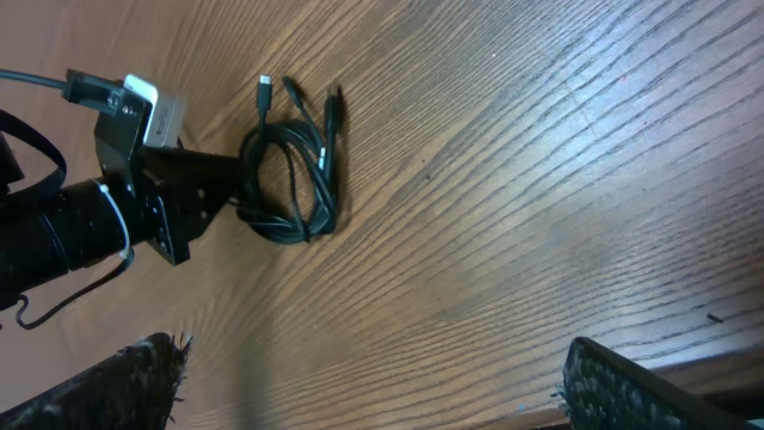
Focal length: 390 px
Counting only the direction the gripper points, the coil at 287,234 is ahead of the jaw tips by 0.25 m.
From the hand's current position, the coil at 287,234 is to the left.
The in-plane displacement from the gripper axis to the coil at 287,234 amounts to 0.09 m left and 0.10 m down.
